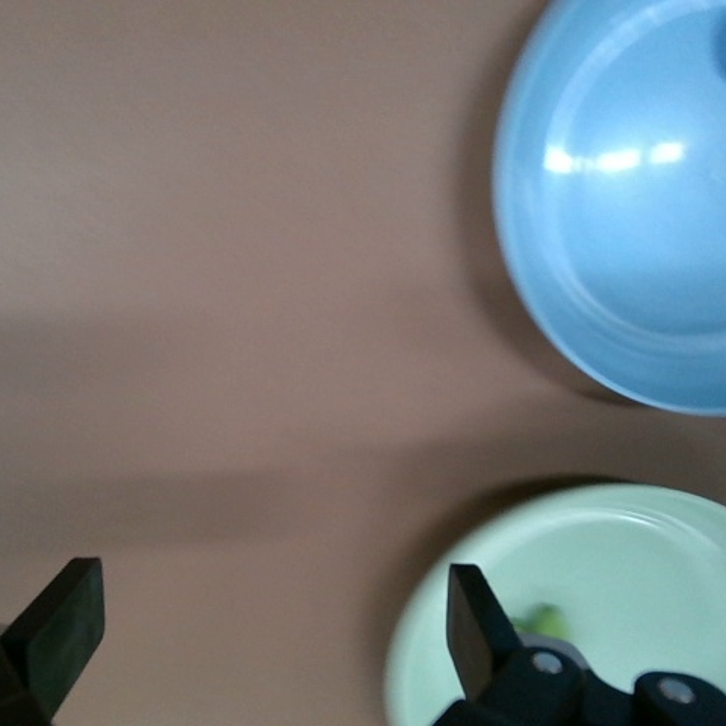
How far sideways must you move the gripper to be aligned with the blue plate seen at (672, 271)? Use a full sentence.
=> Taken left-right from the claw, the blue plate seen at (672, 271) is located 165 mm to the right.
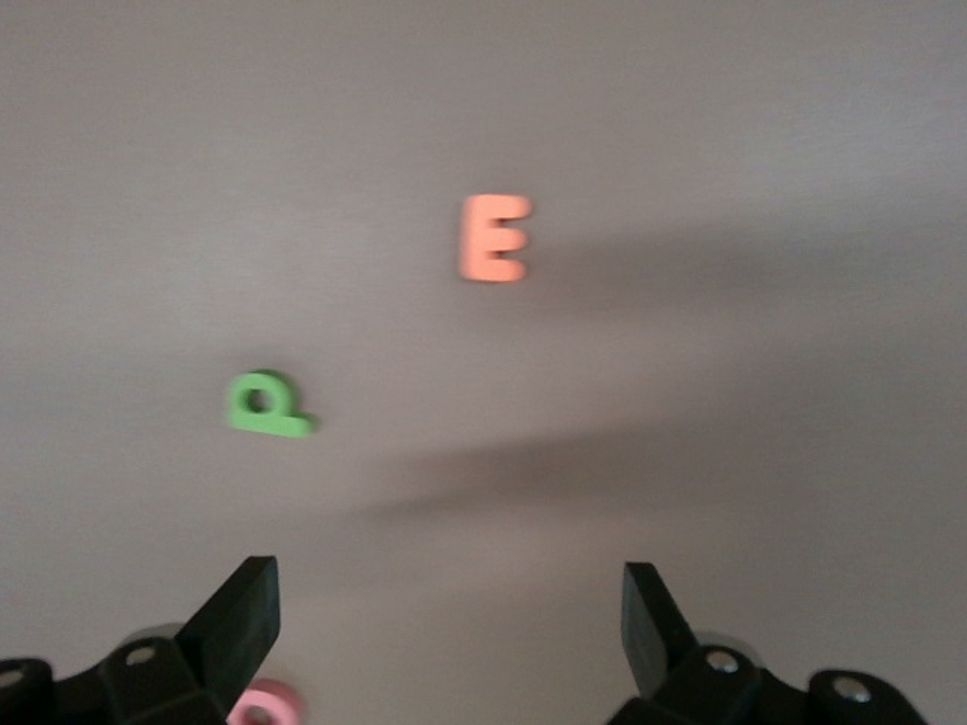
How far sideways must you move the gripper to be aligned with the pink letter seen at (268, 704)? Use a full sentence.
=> Taken left-right from the claw, the pink letter seen at (268, 704) is located 92 mm to the left.
